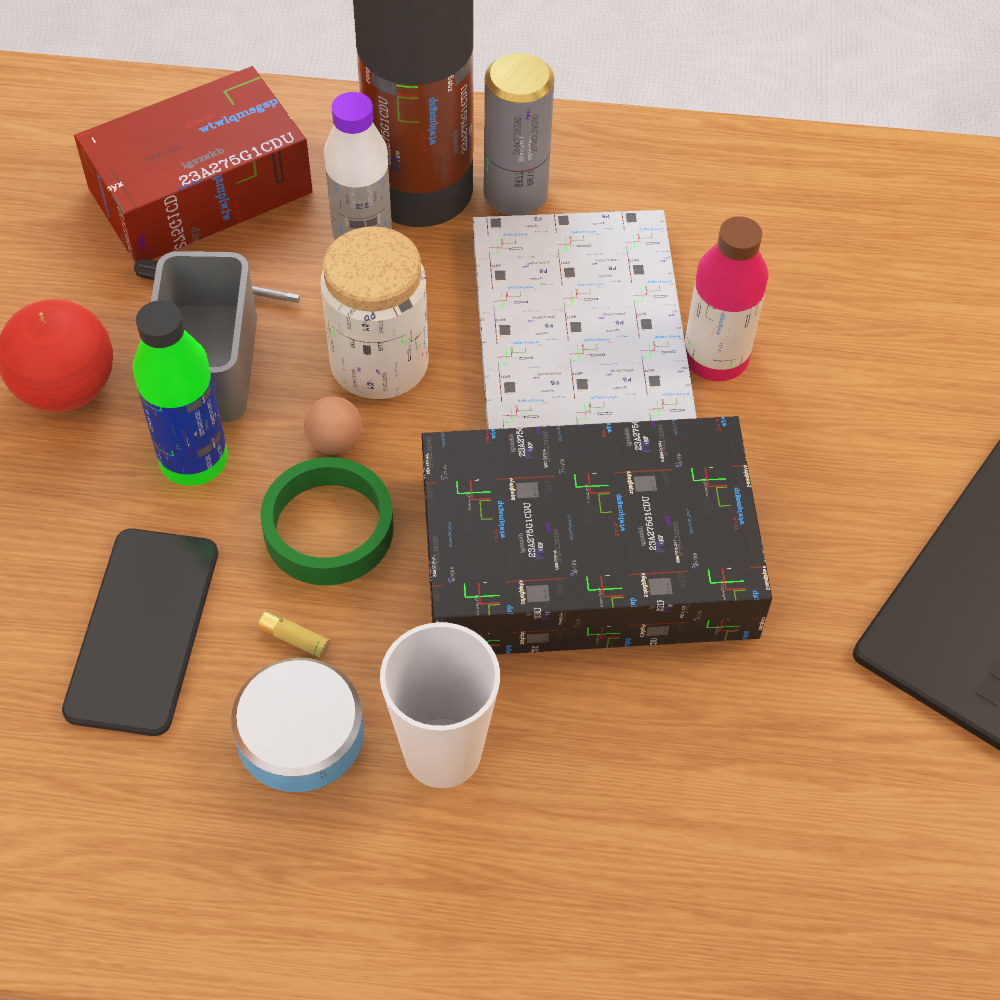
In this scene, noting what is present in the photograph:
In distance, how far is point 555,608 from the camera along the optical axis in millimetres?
1107

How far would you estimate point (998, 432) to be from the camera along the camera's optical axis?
126.1cm

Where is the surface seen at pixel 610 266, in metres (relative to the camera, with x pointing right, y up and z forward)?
(0.087, 0.184, 1.319)

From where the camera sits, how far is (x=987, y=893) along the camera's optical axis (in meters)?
1.067

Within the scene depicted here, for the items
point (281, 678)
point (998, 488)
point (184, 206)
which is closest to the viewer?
point (281, 678)

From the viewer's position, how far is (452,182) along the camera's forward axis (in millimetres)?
1333

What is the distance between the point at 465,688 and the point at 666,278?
0.404 metres

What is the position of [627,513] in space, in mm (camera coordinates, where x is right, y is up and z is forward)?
(87, -9, 1148)

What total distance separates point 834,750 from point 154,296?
589 mm

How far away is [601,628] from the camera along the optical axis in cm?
113.2

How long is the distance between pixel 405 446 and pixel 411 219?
217 mm

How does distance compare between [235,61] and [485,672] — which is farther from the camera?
[235,61]

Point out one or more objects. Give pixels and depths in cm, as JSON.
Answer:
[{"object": "bottle", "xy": [727, 302], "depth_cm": 120.4}, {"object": "box", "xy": [195, 164], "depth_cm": 131.2}]

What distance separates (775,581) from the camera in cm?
118.8

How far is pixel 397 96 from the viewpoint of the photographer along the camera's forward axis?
124.4cm

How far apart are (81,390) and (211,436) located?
0.358 ft

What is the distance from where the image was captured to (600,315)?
129.2 centimetres

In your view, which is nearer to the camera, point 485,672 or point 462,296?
point 485,672
